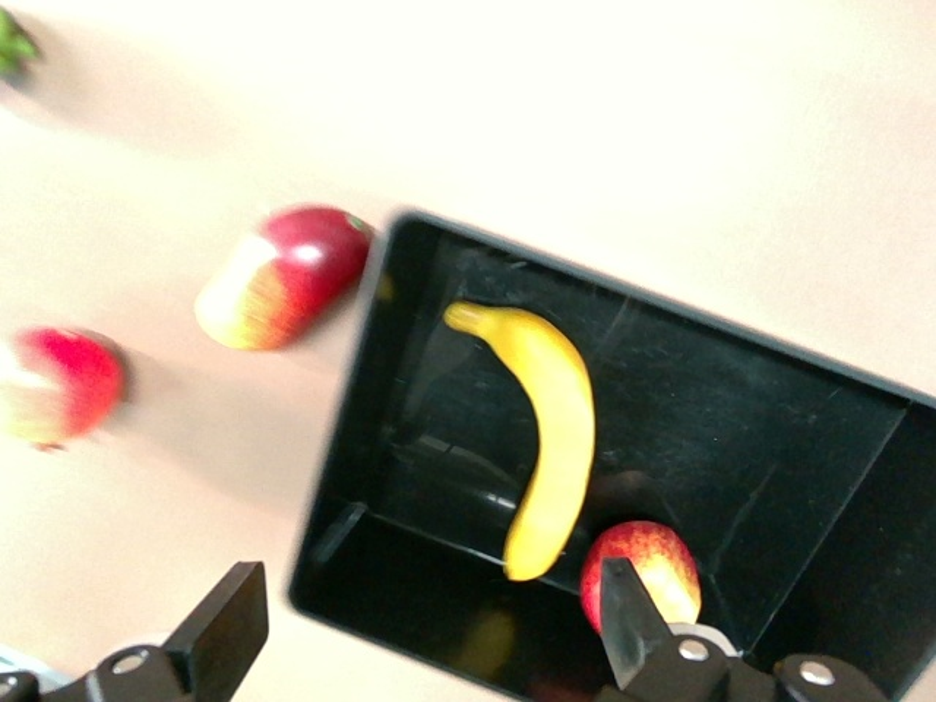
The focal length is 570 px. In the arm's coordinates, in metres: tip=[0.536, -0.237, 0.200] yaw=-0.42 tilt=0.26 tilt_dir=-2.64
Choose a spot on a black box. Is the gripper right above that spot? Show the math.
Black box: pixel (761, 454)
Going straight down, the gripper lands at: (505, 370)
Offset right in the image ≈ 0.162 m
Offset up in the image ≈ -0.060 m
Image right, in the arm's axes = (cos(yaw), sin(yaw)) = (cos(-0.42), sin(-0.42)) = (0.913, -0.408)
Image up, in the arm's axes = (-sin(yaw), cos(yaw)) = (0.408, 0.913)
Move = offset right × image right + offset up × image up = 0.162 × (0.913, -0.408) + (-0.060) × (0.408, 0.913) = (0.123, -0.121) m
Goal = tip + move = (0.536, -0.237) + (0.123, -0.121) = (0.659, -0.358) m
Distance to move = √(0.123² + (-0.121)²) = 0.173 m
Lined up (within 0.02 m)? 0.173 ≥ 0.02, so no
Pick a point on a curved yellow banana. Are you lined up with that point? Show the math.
Curved yellow banana: pixel (552, 439)
Going straight down, the gripper lands at: (505, 370)
Offset right in the image ≈ 0.030 m
Offset up in the image ≈ -0.039 m
Image right, in the arm's axes = (cos(yaw), sin(yaw)) = (cos(-0.42), sin(-0.42)) = (0.913, -0.408)
Image up, in the arm's axes = (-sin(yaw), cos(yaw)) = (0.408, 0.913)
Move = offset right × image right + offset up × image up = 0.030 × (0.913, -0.408) + (-0.039) × (0.408, 0.913) = (0.011, -0.048) m
Goal = tip + move = (0.536, -0.237) + (0.011, -0.048) = (0.547, -0.285) m
Distance to move = √(0.011² + (-0.048)²) = 0.049 m
Lined up (within 0.02 m)? 0.049 ≥ 0.02, so no
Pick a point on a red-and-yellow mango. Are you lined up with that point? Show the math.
Red-and-yellow mango: pixel (278, 274)
Going straight down, the gripper lands at: (505, 370)
Offset right in the image ≈ -0.124 m
Offset up in the image ≈ 0.061 m
Image right, in the arm's axes = (cos(yaw), sin(yaw)) = (cos(-0.42), sin(-0.42)) = (0.913, -0.408)
Image up, in the arm's axes = (-sin(yaw), cos(yaw)) = (0.408, 0.913)
Move = offset right × image right + offset up × image up = -0.124 × (0.913, -0.408) + 0.061 × (0.408, 0.913) = (-0.088, 0.106) m
Goal = tip + move = (0.536, -0.237) + (-0.088, 0.106) = (0.448, -0.131) m
Distance to move = √((-0.088)² + 0.106²) = 0.138 m
Lined up (within 0.02 m)? 0.138 ≥ 0.02, so no
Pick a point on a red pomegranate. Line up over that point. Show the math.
Red pomegranate: pixel (60, 382)
Going straight down, the gripper lands at: (505, 370)
Offset right in the image ≈ -0.285 m
Offset up in the image ≈ -0.009 m
Image right, in the arm's axes = (cos(yaw), sin(yaw)) = (cos(-0.42), sin(-0.42)) = (0.913, -0.408)
Image up, in the arm's axes = (-sin(yaw), cos(yaw)) = (0.408, 0.913)
Move = offset right × image right + offset up × image up = -0.285 × (0.913, -0.408) + (-0.009) × (0.408, 0.913) = (-0.264, 0.108) m
Goal = tip + move = (0.536, -0.237) + (-0.264, 0.108) = (0.272, -0.129) m
Distance to move = √((-0.264)² + 0.108²) = 0.285 m
Lined up to begin with (within 0.02 m)? 0.285 ≥ 0.02, so no
